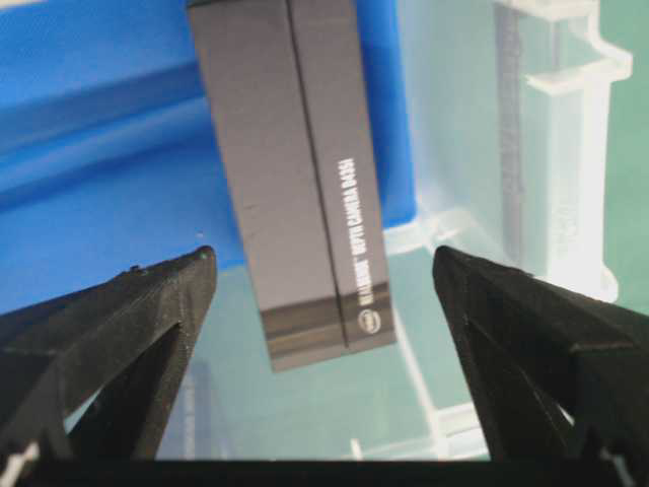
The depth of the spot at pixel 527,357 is 11.0cm.
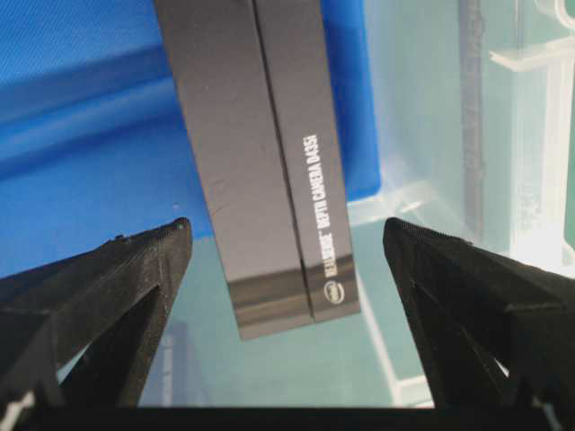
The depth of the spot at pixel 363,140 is 30.6cm.
